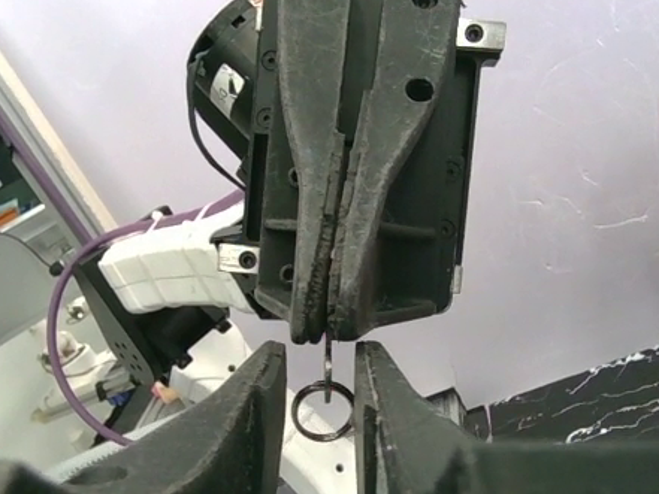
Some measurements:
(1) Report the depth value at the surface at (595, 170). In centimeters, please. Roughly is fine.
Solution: Roughly 71 cm from the viewpoint.
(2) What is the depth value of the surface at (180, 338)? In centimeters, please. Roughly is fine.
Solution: Maybe 53 cm.
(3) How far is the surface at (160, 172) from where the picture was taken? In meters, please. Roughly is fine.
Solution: The camera is 0.76 m from the surface at (160, 172).
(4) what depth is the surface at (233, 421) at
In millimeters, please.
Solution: Its depth is about 92 mm.
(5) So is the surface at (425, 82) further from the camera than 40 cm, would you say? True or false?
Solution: false
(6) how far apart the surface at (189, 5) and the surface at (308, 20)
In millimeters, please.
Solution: The distance is about 551 mm.
